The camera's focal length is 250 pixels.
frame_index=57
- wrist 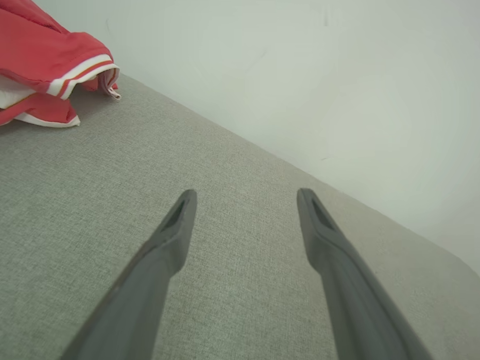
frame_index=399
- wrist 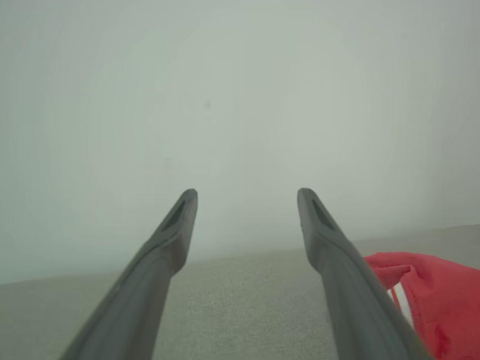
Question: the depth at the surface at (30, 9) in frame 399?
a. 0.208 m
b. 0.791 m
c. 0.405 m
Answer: c

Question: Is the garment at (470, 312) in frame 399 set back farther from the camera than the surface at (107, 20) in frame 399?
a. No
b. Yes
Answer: a

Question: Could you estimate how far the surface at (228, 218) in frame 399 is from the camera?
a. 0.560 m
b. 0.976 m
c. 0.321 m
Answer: a

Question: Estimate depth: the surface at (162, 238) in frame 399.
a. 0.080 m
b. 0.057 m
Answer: a

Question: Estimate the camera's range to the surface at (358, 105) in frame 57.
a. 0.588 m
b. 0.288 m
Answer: a

